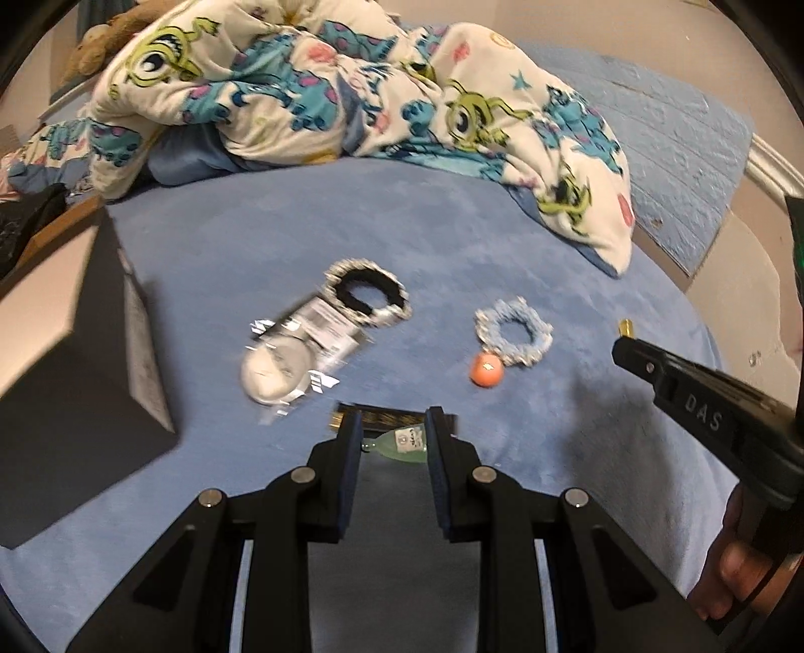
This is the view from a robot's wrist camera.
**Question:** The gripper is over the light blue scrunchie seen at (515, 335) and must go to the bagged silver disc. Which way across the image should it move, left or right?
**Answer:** left

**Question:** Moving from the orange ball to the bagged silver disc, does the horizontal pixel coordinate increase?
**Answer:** no

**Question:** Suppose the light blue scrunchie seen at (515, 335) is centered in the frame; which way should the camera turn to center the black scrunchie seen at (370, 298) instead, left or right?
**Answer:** left

